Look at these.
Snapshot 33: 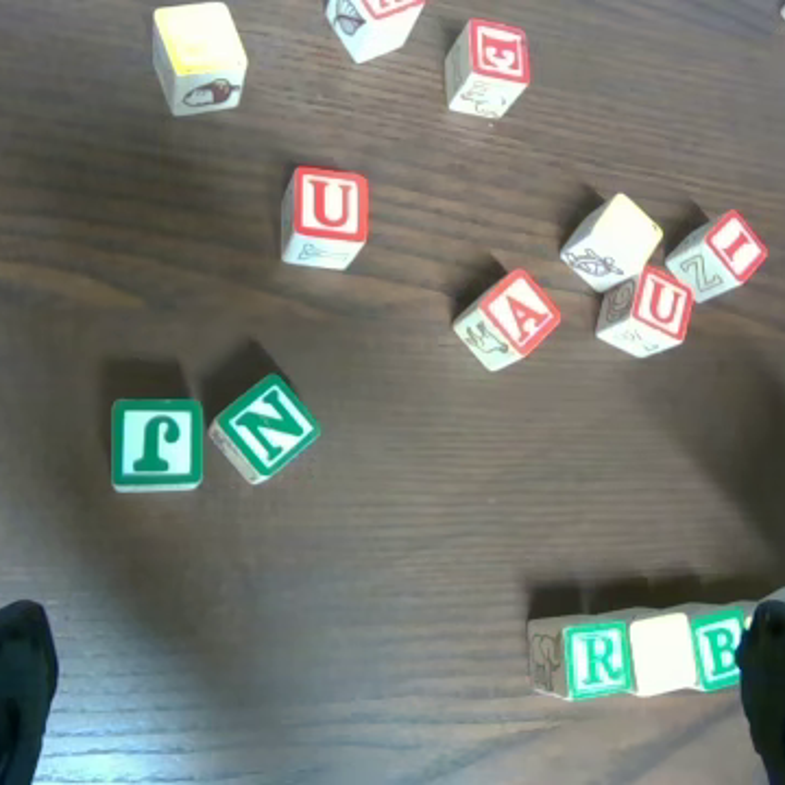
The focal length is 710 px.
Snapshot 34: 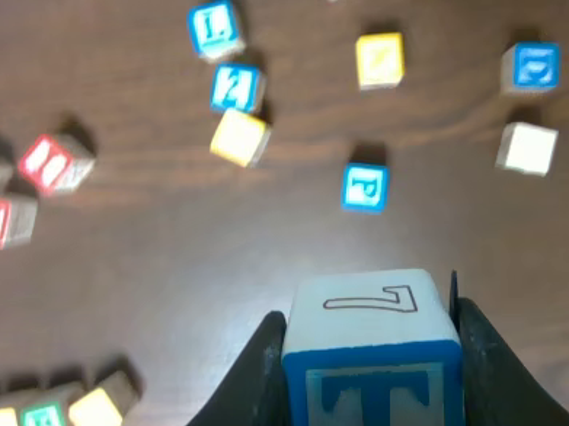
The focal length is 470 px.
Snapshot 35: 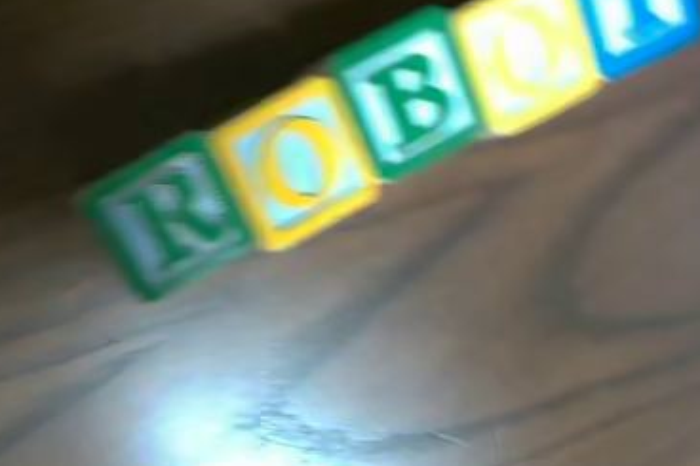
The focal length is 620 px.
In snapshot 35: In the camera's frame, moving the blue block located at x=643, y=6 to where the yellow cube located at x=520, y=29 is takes 32 mm left, 8 mm down and 5 mm back.
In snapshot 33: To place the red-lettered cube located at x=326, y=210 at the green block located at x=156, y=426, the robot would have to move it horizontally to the left in the image.
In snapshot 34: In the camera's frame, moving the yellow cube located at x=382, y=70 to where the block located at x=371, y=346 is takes 15 mm left, 99 mm down and 257 mm back.
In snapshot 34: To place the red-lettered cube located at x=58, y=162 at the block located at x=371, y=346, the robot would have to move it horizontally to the right in the image.
